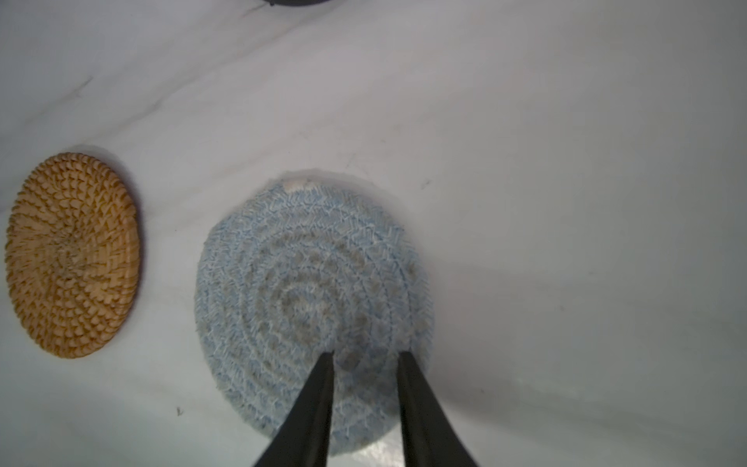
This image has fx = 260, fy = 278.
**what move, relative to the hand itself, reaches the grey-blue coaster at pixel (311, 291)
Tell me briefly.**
Roughly 20 mm left, 15 mm up and 22 mm forward.

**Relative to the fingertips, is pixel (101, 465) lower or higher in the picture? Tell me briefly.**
In the picture, pixel (101, 465) appears lower than the fingertips.

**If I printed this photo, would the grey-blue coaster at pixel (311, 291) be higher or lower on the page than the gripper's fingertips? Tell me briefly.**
In the photo, the grey-blue coaster at pixel (311, 291) appears higher than the gripper's fingertips.

